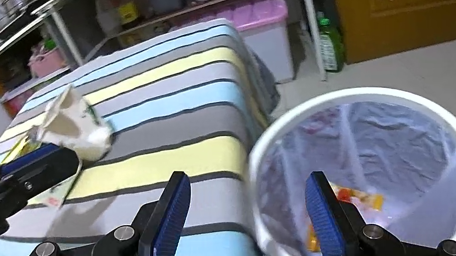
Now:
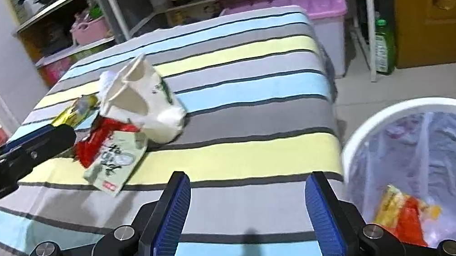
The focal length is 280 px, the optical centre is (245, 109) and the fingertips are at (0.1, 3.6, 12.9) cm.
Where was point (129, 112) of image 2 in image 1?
[62, 136]
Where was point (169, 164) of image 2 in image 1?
[101, 178]
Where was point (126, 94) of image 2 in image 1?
[58, 121]
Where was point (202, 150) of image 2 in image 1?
[124, 162]
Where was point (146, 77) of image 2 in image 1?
[75, 103]
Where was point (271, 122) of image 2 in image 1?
[180, 131]
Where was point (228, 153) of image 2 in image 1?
[143, 163]
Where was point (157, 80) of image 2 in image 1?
[84, 106]
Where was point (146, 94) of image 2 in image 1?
[77, 118]
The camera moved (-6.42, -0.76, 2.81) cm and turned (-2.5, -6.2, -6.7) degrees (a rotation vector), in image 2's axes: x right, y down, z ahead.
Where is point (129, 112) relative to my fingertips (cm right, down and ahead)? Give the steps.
Same point in image 1: (62, 136)
Lens distortion: too large to triangulate
Depth by eye: about 26.1 cm
Right of the camera: about -11.5 cm
Down from the camera: about 0.3 cm
From the fingertips = (right, down, depth) - fingertips = (-11.5, 0.3, 26.1) - (0.1, 3.6, 12.9) = (-11.6, -3.3, 13.2) cm
If I closed now, would that point be between the fingertips? no
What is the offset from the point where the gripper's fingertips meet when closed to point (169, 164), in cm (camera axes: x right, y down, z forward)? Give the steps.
Same point in image 1: (101, 178)
Lens distortion: too large to triangulate
Depth by eye: about 26.0 cm
Right of the camera: about -7.3 cm
Down from the camera: about 5.3 cm
From the fingertips = (right, down, depth) - fingertips = (-7.3, 5.3, 26.0) - (0.1, 3.6, 12.9) = (-7.4, 1.7, 13.1) cm
If I closed now, would that point be between the fingertips? no
